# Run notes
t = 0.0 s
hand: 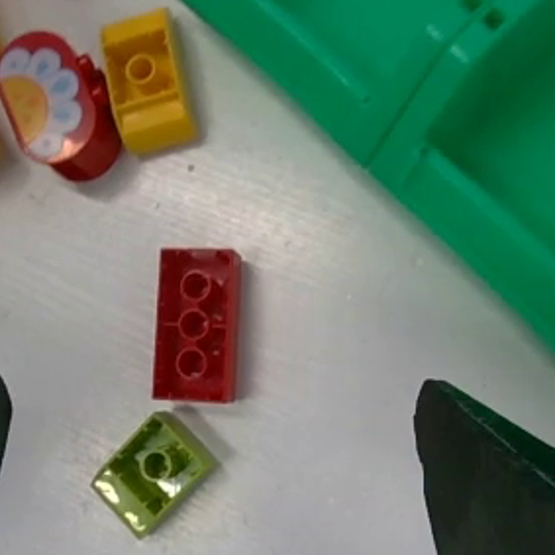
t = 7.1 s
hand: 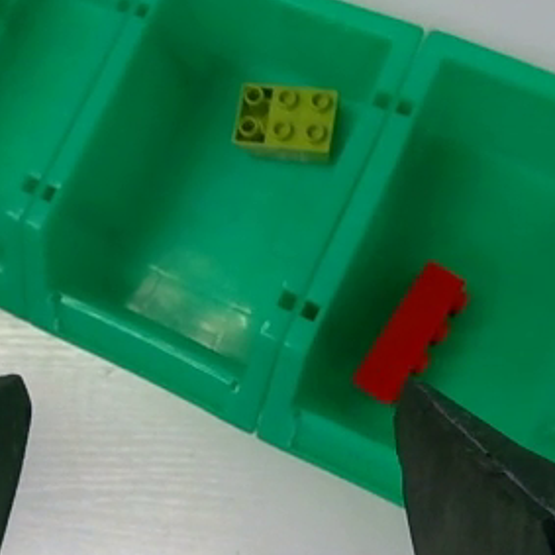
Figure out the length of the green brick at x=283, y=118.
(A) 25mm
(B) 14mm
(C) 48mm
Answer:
C
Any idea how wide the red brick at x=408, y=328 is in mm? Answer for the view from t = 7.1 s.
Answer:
20mm
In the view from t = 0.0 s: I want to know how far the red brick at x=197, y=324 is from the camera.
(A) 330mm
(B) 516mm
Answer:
A
